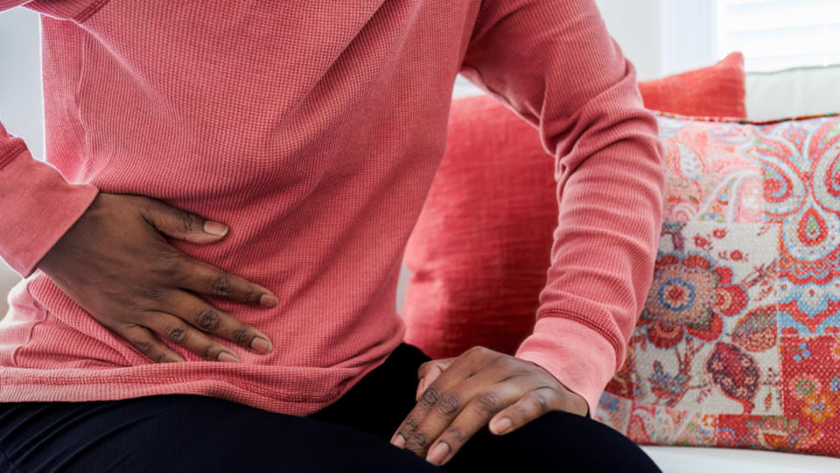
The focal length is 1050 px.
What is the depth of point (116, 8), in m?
0.763
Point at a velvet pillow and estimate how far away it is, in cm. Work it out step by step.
Location: (507, 218)
Opposite edges: (405, 318), (738, 52)
Apparent span = √((738 − 405)² + (318 − 52)²) = 426 px
Physical span ≈ 47.0 cm
Distance from the camera = focal length × physical span ÷ apparent span = 1050 × 47.0 ÷ 426 = 115.8 cm
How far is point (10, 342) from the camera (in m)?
0.798
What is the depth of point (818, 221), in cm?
98.6
